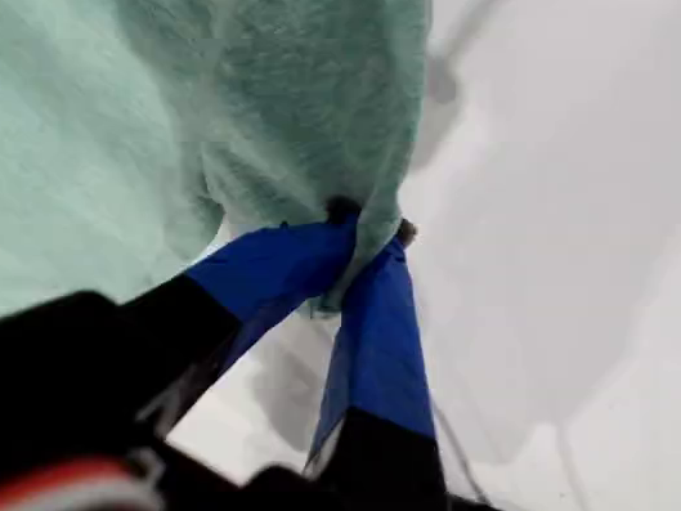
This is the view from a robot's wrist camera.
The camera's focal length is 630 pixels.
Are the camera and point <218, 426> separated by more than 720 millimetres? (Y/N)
N.

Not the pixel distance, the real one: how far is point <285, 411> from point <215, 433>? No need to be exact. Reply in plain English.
Close to 52 millimetres.

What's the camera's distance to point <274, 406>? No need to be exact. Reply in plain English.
Roughly 331 millimetres from the viewpoint.

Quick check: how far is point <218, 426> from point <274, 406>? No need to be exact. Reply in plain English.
approx 44 millimetres

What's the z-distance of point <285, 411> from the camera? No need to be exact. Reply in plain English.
332 millimetres from the camera.

